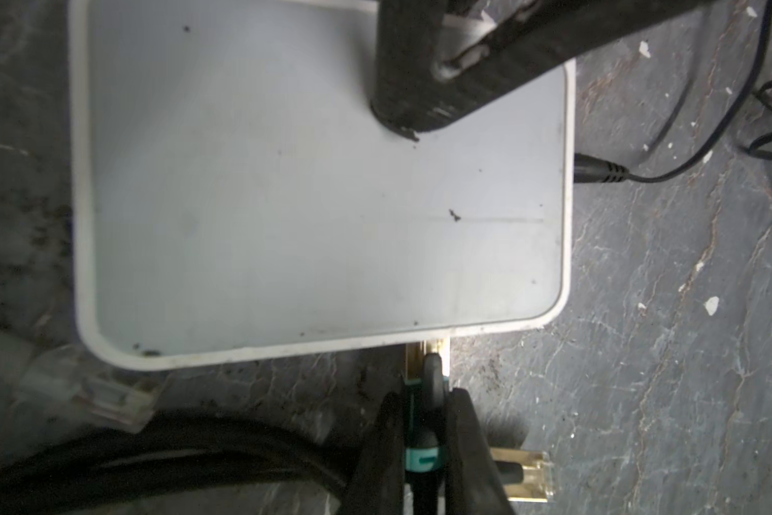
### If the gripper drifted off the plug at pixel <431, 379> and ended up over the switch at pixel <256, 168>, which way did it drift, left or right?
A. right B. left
B. left

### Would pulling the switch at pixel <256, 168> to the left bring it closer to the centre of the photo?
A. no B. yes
A. no

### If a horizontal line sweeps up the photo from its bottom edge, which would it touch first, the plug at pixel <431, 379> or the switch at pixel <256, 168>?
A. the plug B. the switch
A. the plug

